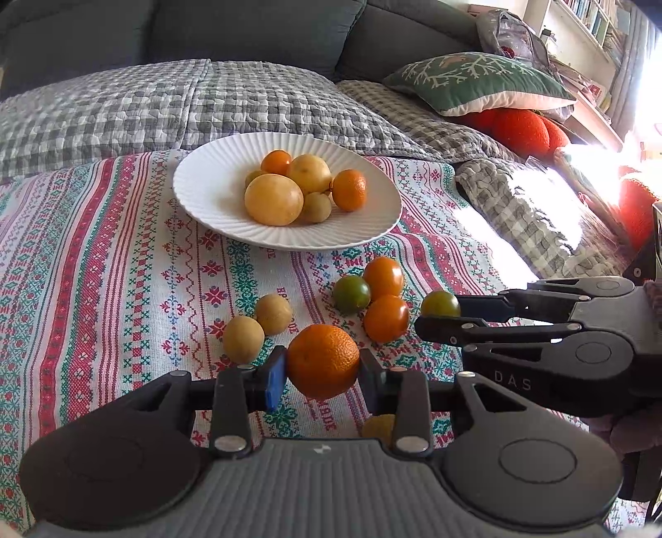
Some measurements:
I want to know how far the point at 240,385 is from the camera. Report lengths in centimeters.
Approximately 8.9 centimeters.
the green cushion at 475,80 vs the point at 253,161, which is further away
Looks like the green cushion at 475,80.
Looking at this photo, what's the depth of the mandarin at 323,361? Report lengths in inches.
Roughly 5.2 inches.
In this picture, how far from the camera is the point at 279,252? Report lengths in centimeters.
25.2 centimeters or so.
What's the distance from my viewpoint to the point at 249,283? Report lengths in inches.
Close to 8.9 inches.
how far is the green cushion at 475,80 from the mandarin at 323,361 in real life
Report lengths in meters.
The distance is about 0.609 meters.
